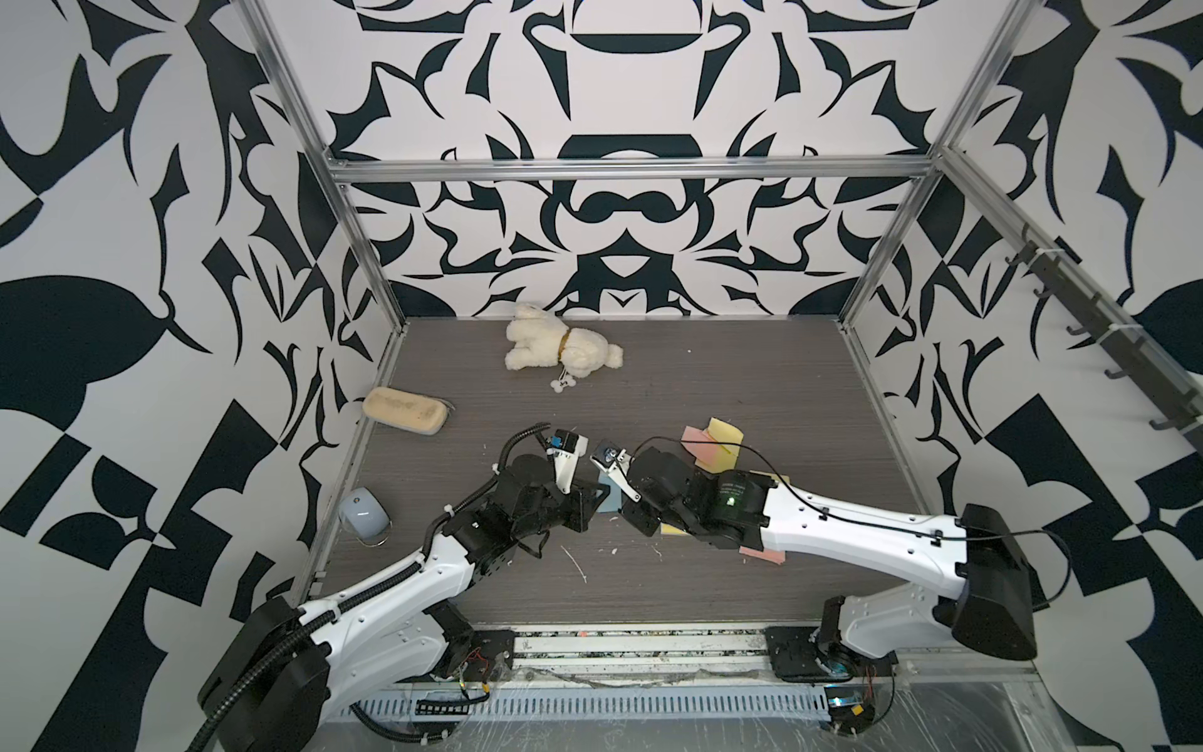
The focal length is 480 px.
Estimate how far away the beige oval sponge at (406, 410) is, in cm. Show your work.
Endpoints: (364, 398), (448, 422)
Actual span ≈ 19.0 cm
Span in the image = √((448 - 364)² + (422 - 398)²) = 87 px
Depth = focal length × actual span / span in the image = 480 × 19.0 / 87 = 104.8 cm
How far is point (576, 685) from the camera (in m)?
0.73
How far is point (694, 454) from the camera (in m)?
0.97
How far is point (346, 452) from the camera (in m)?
1.04
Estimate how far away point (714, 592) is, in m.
0.82
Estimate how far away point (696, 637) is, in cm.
78.3
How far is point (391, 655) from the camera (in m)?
0.56
